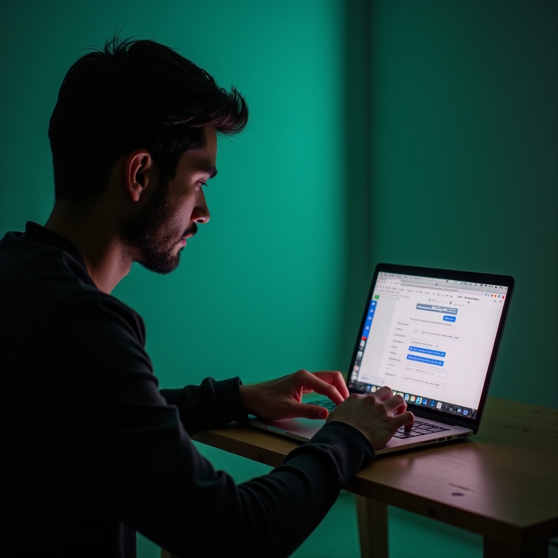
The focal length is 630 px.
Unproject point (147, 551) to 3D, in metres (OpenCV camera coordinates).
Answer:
(-0.38, 0.80, 1.83)

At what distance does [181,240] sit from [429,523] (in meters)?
1.67

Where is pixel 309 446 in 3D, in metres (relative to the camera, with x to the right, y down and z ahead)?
(0.04, 0.22, 0.83)

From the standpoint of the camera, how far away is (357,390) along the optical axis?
1.32 m

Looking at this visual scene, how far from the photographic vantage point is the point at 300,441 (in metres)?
1.02

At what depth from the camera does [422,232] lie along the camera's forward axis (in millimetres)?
2229

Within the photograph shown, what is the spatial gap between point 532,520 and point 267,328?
147 centimetres

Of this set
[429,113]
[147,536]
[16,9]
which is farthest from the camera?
[429,113]

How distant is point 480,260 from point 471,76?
0.60m

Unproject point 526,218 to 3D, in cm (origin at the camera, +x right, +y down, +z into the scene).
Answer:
(75, -18, 191)

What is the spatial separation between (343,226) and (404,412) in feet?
4.60

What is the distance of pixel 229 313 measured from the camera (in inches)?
79.8

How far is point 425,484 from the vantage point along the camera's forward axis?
2.73 ft

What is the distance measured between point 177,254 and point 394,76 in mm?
1563

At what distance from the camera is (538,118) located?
185 centimetres

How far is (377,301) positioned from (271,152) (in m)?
0.94

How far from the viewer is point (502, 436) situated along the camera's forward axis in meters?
1.11

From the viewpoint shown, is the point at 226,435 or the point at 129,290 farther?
the point at 129,290

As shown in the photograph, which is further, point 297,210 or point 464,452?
point 297,210

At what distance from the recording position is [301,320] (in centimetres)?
225

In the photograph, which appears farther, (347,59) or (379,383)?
(347,59)

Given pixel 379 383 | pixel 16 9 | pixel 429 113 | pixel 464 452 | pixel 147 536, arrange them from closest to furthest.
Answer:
pixel 147 536, pixel 464 452, pixel 379 383, pixel 16 9, pixel 429 113

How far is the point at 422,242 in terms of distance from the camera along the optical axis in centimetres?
223
